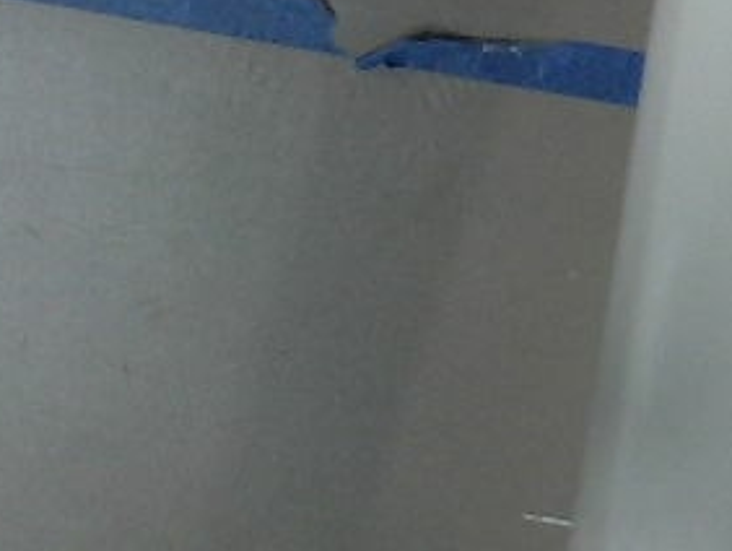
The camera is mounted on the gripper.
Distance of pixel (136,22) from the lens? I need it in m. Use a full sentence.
The estimated depth of pixel (136,22) from the camera is 0.21m.
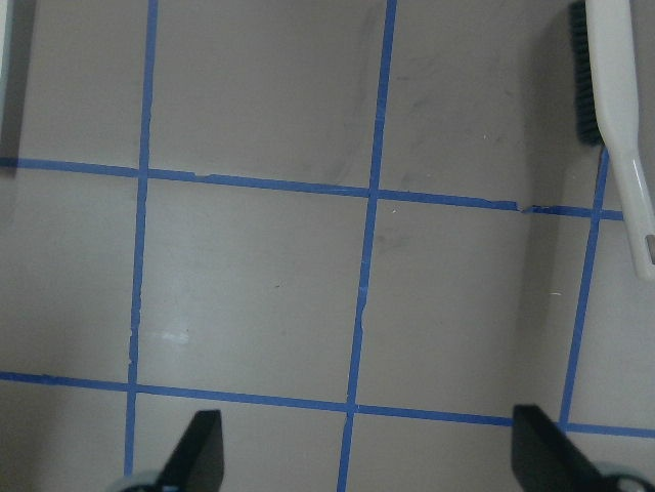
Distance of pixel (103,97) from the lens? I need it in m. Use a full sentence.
The estimated depth of pixel (103,97) from the camera is 0.49m.
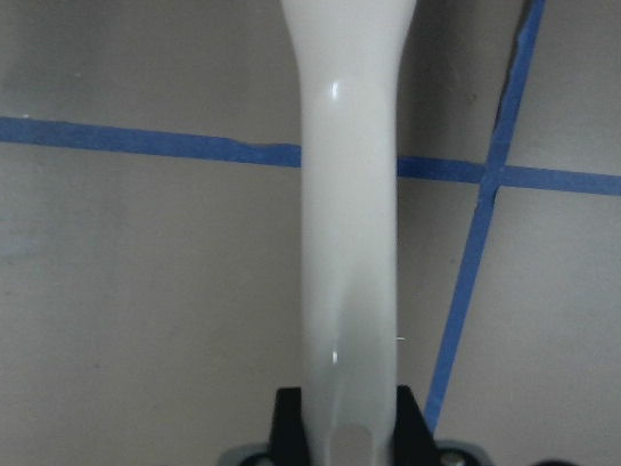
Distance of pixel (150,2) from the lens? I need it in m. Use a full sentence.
The estimated depth of pixel (150,2) from the camera is 0.20m.
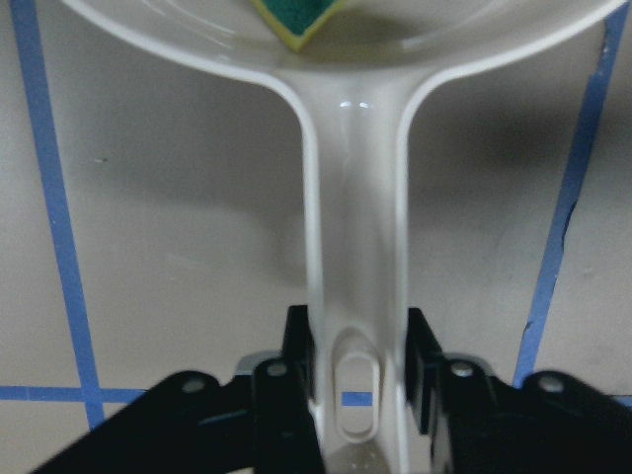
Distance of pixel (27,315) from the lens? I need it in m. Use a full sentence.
The estimated depth of pixel (27,315) from the camera is 0.23m.
